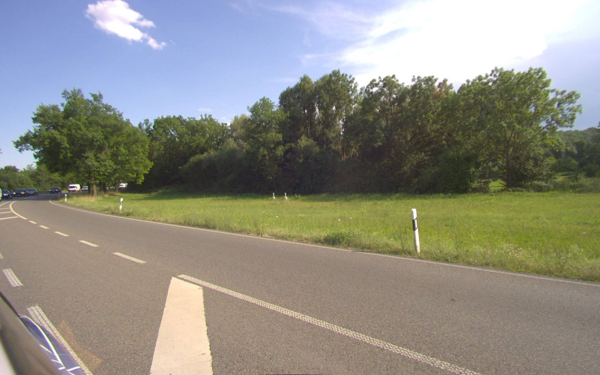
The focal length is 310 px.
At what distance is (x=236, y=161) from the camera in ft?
183

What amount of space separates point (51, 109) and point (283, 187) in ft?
110

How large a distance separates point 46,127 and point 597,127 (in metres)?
66.0

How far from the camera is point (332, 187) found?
45.2 m

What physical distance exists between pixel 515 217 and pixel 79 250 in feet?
57.2

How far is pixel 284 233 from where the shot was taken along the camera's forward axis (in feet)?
33.5

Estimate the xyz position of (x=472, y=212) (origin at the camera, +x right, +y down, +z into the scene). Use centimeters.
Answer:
(1102, 155, 1940)

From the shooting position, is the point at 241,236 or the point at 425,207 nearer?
the point at 241,236

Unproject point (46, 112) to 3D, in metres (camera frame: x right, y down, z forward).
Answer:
(-33.48, -9.66, 41.90)

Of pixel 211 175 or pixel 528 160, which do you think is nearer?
pixel 528 160

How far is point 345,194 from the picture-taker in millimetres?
42546

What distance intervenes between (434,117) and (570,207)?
76.1 feet

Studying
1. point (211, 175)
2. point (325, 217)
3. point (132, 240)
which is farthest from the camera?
point (211, 175)

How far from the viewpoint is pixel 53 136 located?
39.4m

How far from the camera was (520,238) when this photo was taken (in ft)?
30.6

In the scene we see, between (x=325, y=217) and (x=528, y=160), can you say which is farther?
(x=528, y=160)

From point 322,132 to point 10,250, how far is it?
176ft

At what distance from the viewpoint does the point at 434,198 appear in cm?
3086

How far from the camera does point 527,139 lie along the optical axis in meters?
32.8

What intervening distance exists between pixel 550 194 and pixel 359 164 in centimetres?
2092

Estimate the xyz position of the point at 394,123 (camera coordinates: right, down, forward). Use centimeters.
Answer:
(1430, -884, 4511)

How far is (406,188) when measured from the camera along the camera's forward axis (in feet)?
131

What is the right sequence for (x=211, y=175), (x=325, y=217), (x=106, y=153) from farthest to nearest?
(x=211, y=175) > (x=106, y=153) > (x=325, y=217)
